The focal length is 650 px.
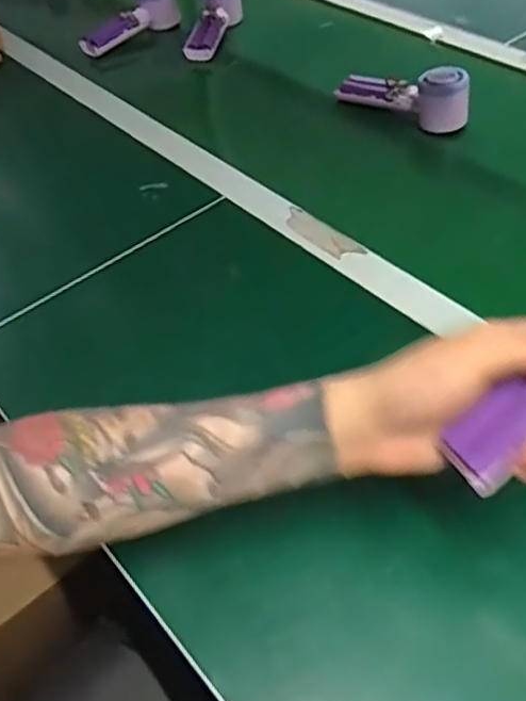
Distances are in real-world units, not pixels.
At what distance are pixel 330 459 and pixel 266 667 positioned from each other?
12.7 centimetres

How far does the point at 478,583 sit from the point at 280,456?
148mm

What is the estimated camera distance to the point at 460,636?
1.240 feet

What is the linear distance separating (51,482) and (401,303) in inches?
14.71

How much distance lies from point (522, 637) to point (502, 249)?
0.57 m

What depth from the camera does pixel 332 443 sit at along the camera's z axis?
359mm

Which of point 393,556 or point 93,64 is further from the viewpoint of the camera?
point 93,64

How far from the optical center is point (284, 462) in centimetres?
36.8

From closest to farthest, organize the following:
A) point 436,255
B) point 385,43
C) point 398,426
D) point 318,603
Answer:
1. point 398,426
2. point 318,603
3. point 436,255
4. point 385,43

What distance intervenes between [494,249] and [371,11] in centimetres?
41.1

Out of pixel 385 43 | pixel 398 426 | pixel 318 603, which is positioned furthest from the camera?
pixel 385 43

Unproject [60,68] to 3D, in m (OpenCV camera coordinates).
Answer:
(-0.280, -0.390, 0.897)

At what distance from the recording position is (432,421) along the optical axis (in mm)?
355

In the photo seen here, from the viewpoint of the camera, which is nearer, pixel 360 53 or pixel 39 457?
pixel 39 457

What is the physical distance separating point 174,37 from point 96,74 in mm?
136

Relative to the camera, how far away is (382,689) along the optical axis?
367mm

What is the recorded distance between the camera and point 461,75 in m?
0.69

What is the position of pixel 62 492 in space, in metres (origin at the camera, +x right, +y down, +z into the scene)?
(-0.109, 0.077, 0.360)

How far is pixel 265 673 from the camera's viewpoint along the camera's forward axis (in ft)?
1.23

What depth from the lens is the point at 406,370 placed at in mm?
353

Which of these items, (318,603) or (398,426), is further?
(318,603)

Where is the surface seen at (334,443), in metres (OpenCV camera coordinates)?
(0.040, 0.051, 0.359)

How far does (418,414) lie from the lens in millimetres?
354
